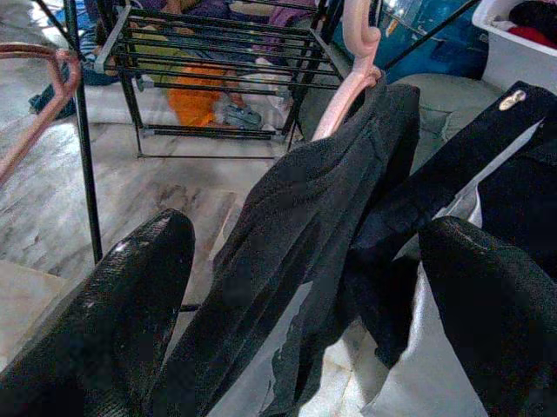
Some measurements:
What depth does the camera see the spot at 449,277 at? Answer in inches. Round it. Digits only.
3
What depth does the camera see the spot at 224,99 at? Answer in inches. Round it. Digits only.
52
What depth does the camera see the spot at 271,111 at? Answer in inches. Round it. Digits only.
55
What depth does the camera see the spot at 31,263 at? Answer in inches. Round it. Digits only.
34
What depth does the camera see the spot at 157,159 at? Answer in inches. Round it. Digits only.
47
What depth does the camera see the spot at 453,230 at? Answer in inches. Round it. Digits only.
3
